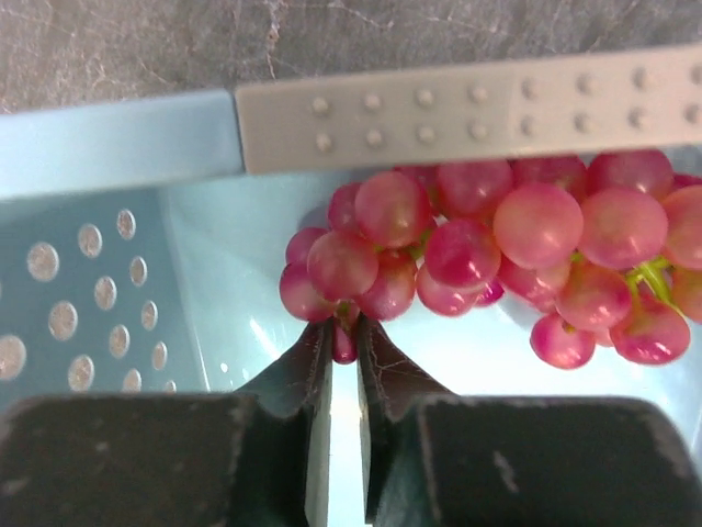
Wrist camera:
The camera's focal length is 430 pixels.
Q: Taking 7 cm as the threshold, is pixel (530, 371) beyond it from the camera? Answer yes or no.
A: Yes
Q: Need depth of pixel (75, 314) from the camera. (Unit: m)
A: 0.104 m from the camera.
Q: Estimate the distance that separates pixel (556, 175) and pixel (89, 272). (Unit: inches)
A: About 4.8 in, straight-line.
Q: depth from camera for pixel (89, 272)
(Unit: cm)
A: It's roughly 10.8 cm from the lens.
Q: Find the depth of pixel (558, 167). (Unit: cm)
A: That's 10.7 cm.
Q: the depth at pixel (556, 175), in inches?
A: Approximately 4.2 in.
